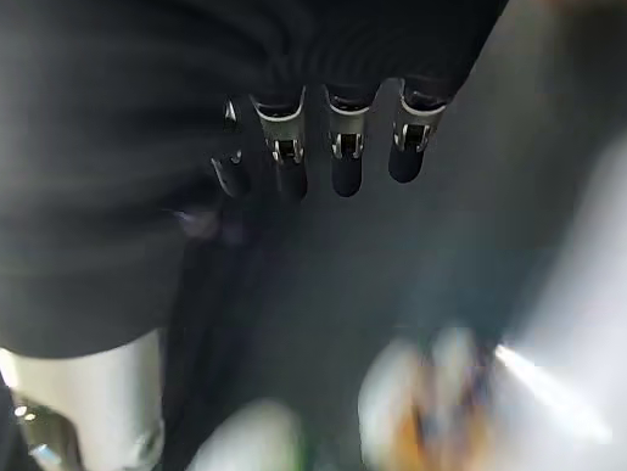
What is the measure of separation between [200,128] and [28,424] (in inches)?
2.60

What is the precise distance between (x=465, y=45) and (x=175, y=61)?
4.7 cm

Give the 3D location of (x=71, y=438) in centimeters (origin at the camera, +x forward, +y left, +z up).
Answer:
(7.4, 4.6, -3.9)

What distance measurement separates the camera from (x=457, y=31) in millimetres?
64

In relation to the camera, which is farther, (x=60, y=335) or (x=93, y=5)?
(x=60, y=335)

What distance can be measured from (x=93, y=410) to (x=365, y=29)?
0.277ft

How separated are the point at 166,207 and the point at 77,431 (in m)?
0.05

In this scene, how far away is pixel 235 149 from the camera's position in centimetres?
7.6

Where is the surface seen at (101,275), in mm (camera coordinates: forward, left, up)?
(68, 37, -7)

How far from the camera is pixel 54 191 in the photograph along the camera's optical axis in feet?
0.19

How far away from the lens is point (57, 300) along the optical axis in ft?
0.22

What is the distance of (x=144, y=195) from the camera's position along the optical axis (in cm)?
6.3

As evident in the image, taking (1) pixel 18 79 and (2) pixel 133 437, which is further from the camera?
(2) pixel 133 437

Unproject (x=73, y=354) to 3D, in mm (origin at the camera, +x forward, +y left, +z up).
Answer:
(72, 44, -22)

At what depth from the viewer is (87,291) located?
0.07 metres

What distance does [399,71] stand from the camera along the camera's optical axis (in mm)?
70

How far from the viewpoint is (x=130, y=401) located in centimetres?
7.7

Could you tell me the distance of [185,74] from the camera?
0.183 ft
